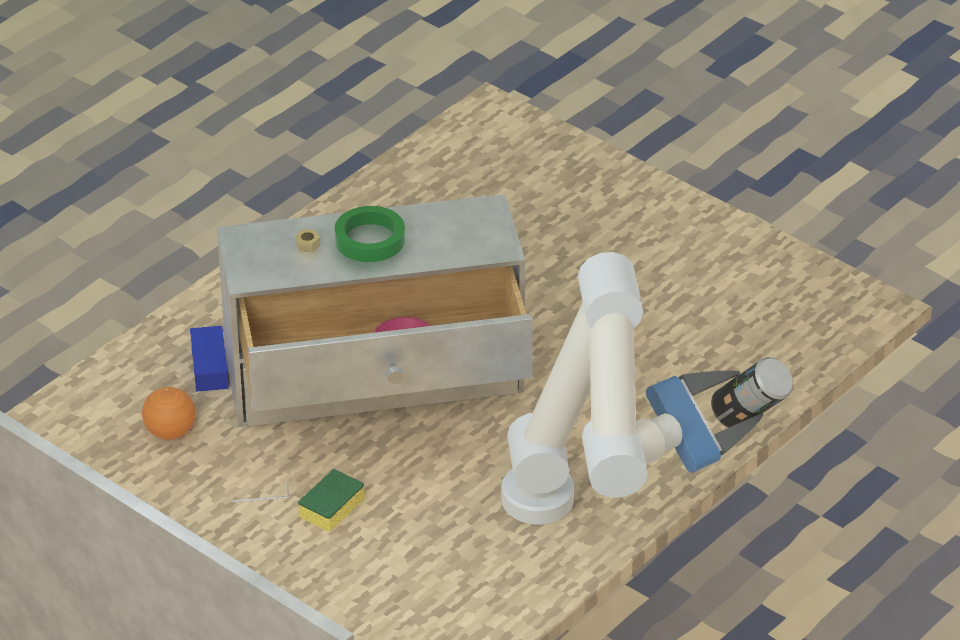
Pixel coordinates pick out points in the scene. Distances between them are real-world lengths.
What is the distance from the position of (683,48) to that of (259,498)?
8.049ft

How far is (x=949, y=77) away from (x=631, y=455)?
263.9 cm

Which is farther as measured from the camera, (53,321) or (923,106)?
(923,106)

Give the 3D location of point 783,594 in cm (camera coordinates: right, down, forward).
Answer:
(53.4, 48.3, 581.2)

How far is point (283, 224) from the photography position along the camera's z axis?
4.98 metres

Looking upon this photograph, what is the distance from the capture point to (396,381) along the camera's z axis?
4.82 metres

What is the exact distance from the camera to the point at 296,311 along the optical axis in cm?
495.1

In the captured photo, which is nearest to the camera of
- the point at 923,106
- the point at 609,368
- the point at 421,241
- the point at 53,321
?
the point at 609,368

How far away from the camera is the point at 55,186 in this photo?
671.2 centimetres

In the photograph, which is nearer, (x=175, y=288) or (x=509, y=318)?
(x=509, y=318)

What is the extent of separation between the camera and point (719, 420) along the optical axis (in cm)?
482.5

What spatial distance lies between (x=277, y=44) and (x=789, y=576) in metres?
1.90

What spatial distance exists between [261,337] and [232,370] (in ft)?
0.26

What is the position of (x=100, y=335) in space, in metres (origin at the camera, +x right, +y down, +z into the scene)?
(-0.730, 0.030, 6.354)

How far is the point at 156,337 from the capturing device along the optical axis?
5187 millimetres

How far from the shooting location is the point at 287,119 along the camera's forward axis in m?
6.88

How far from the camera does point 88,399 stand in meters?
5.08

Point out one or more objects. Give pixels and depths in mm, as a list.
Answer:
- sponge [331,500]: 4854 mm
